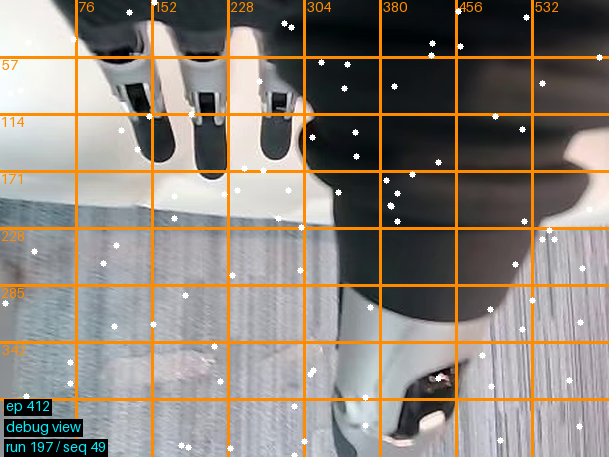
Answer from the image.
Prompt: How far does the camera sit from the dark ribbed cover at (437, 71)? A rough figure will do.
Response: 48 mm

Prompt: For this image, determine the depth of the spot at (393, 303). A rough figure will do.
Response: 68 mm

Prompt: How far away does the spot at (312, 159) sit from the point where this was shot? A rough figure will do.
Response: 65 mm

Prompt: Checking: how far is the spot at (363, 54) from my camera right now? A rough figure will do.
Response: 49 mm

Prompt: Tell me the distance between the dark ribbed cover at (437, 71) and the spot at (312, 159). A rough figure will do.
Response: 23 mm

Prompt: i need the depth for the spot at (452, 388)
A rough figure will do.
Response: 80 mm

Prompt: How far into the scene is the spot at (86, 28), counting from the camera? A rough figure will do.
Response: 65 mm

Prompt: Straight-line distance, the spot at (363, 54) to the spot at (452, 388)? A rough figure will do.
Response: 65 mm

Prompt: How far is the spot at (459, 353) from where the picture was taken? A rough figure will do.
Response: 72 mm

